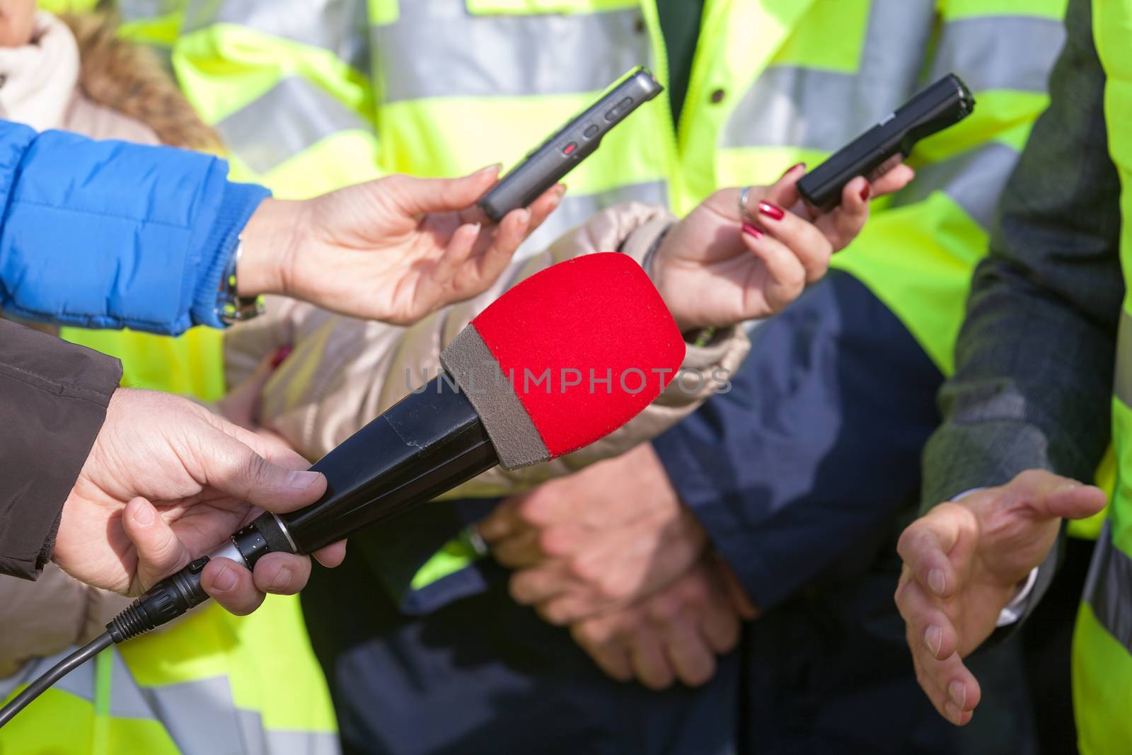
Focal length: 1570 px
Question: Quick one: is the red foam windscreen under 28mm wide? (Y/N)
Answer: N

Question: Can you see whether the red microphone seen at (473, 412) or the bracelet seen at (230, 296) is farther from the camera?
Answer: bracelet

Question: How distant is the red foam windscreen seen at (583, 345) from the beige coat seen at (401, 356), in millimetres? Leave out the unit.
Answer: 292

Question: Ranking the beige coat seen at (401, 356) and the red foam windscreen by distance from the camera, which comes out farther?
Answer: beige coat

